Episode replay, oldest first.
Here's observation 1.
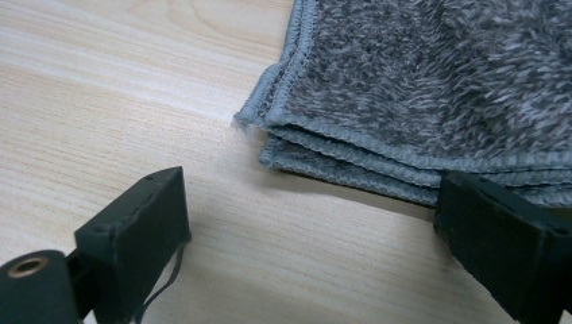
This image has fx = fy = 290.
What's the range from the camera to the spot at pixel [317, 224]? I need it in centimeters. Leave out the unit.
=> 10.1
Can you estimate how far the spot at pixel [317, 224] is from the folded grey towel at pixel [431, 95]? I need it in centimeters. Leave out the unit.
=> 6.4
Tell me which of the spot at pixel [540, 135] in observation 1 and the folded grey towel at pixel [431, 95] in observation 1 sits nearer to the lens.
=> spot at pixel [540, 135] in observation 1
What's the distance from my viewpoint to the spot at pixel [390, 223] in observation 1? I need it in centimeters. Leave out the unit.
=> 10.1
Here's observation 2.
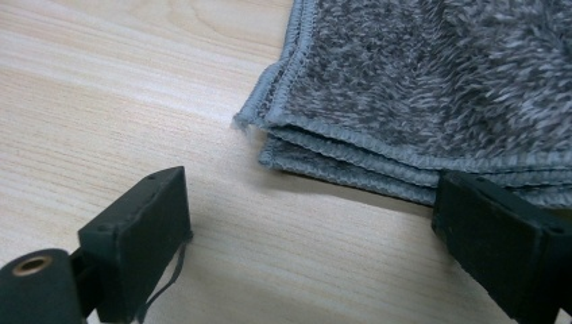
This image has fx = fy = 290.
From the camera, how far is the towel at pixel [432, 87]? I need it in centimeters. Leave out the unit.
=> 10.9
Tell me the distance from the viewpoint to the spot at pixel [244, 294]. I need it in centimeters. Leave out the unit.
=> 9.0
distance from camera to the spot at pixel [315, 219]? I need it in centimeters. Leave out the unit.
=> 10.1
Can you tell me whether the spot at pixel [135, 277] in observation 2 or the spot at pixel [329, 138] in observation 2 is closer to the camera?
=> spot at pixel [135, 277] in observation 2
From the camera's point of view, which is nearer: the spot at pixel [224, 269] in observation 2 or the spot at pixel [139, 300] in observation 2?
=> spot at pixel [139, 300] in observation 2
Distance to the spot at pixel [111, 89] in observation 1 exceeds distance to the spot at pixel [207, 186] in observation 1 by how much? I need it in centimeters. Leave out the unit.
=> 2.1
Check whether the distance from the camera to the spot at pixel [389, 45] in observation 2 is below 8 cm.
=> nope
